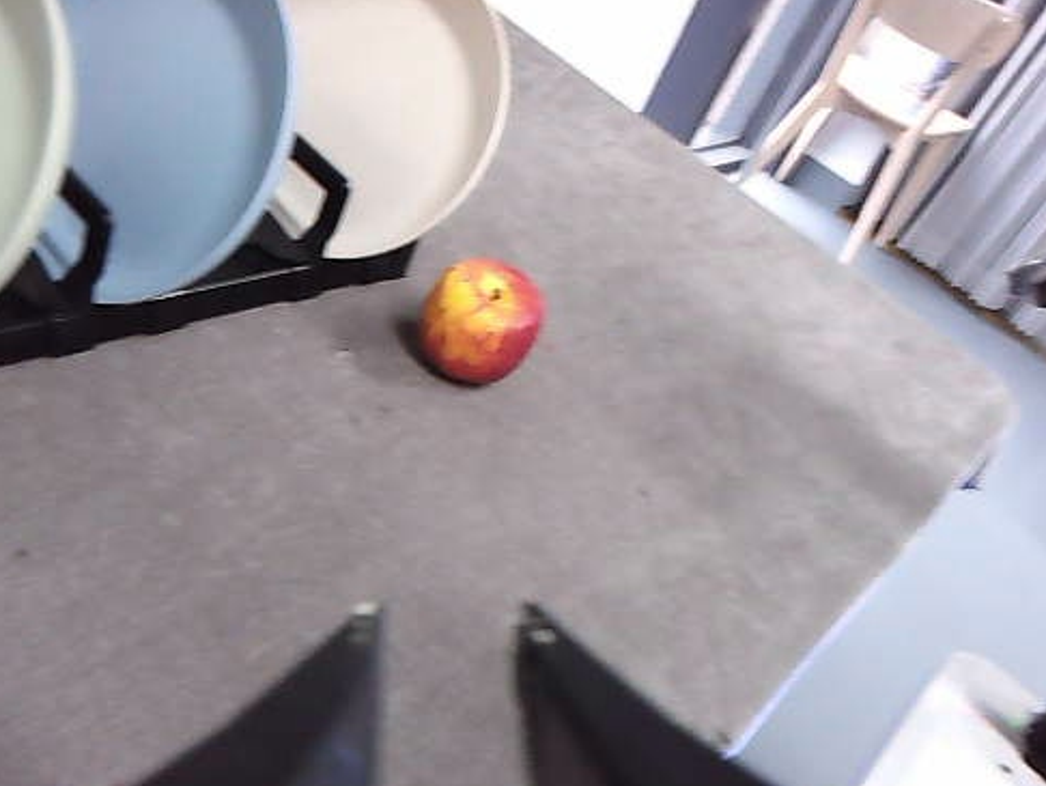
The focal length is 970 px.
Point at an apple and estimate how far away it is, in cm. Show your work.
Location: (485, 311)
Opposite edges: (451, 378), (507, 266)
Apparent size = √((507 − 451)² + (378 − 266)²) = 125 px
True size ≈ 7.4 cm
Depth = focal length × true size / apparent size = 970 × 7.4 / 125 = 57.4 cm
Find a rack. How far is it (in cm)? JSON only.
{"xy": [44, 315], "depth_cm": 47.7}
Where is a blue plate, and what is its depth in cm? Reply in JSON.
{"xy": [173, 13], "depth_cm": 51.0}
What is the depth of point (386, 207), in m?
0.594
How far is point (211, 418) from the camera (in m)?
0.499
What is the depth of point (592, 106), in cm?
102.0
